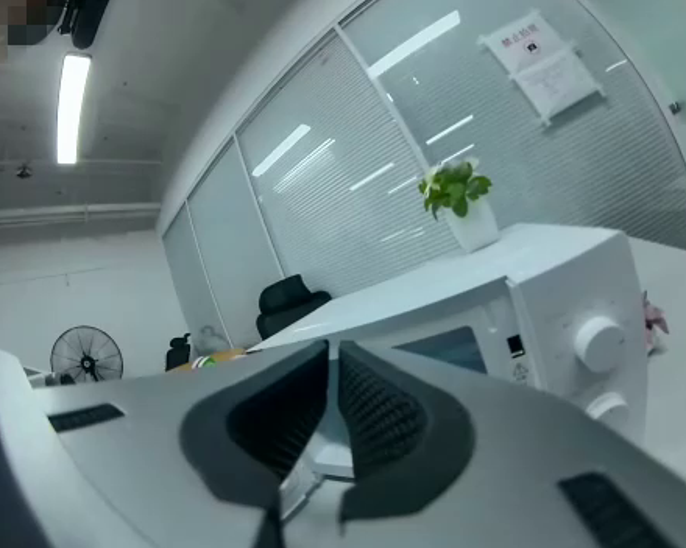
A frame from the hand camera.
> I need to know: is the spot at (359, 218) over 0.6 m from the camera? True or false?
True.
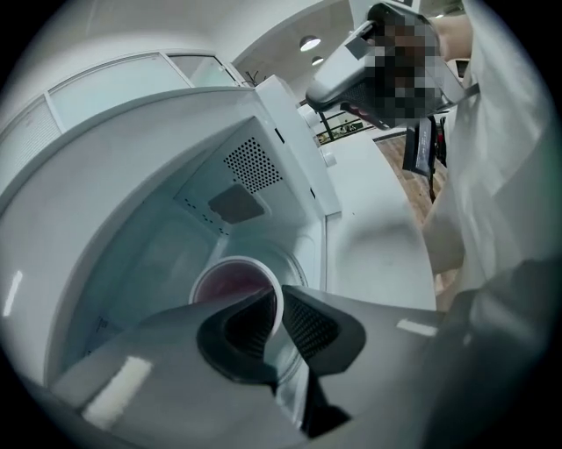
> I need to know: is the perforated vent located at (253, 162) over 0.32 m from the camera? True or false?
False.
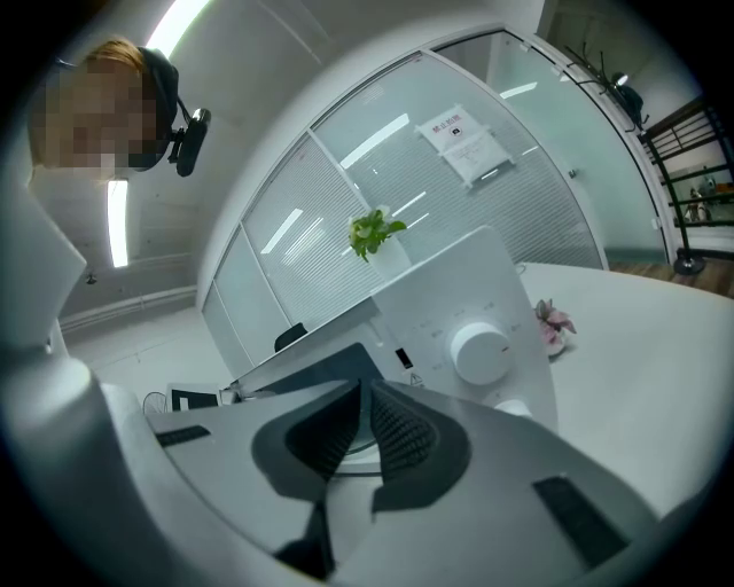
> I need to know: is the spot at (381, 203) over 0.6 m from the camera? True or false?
True.
